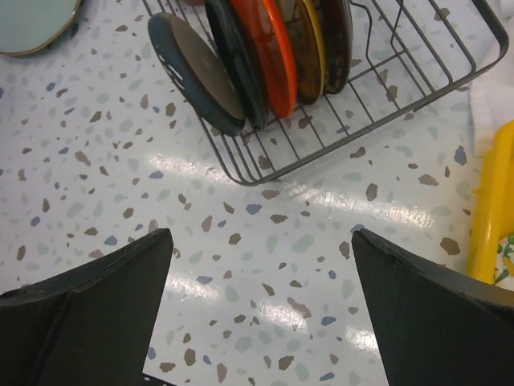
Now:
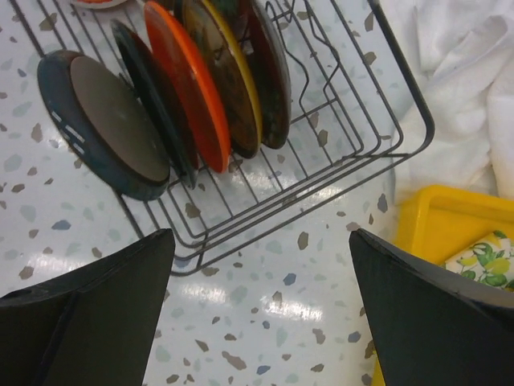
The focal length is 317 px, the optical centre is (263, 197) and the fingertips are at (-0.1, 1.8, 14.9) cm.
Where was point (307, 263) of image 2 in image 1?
[376, 214]
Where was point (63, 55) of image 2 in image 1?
[166, 15]
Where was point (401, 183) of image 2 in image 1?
[482, 132]
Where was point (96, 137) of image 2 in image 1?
[191, 75]
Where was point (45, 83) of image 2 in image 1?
[153, 32]
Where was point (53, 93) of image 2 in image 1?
[159, 39]
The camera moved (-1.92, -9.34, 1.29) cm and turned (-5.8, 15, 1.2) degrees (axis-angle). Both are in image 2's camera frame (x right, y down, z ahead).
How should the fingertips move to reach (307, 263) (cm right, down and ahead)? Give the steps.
Match in image 1: (376, 214)
Lens distortion: small
With the camera's turn undone = (376, 214) rotated by (5.8, -15, -1.2) degrees = (289, 180)
Parallax in y = 180 − 263 = -83 px
Pixels from centre = 180 − 197 = -17 px
Depth = (focal length × move down − pixels from centre × move ahead) / parallax = (317 × (-9.34) − (-17) × 1.29) / (-83) = (-2960.78 − (-21.93)) / (-83) = -2938.85 / (-83) = 35.4 cm
Right of the camera = (x − centre x) × depth / focal length = (307 − 263) × 35.4 / 317 = 4.9 cm
Down from the camera = (y − centre y) × depth / focal length = (263 − 197) × 35.4 / 317 = 7.4 cm
From the fingertips = (right, down, depth) − fingertips = (4.9, 7.4, 35.4) − (-0.1, 1.8, 14.9) = (5.0, 5.6, 20.5) cm
Between the fingers? no
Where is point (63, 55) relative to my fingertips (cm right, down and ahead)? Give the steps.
Match in image 1: (166, 15)
Lens distortion: small
With the camera's turn undone = (166, 15) rotated by (5.8, -15, -1.2) degrees = (48, -56)
Parallax in y = -56 − 55 = -111 px
Pixels from centre = -56 − 197 = -253 px
Depth = (focal length × move down − pixels from centre × move ahead) / parallax = (317 × (-9.34) − (-253) × 1.29) / (-111) = (-2960.78 − (-326.37)) / (-111) = -2634.41 / (-111) = 23.7 cm
Right of the camera ≈ -15.2 cm
Down from the camera ≈ -10.8 cm
From the fingertips = (right, down, depth) − fingertips = (-15.2, -10.8, 23.7) − (-0.1, 1.8, 14.9) = (-15.1, -12.6, 8.8) cm
Between the fingers? no
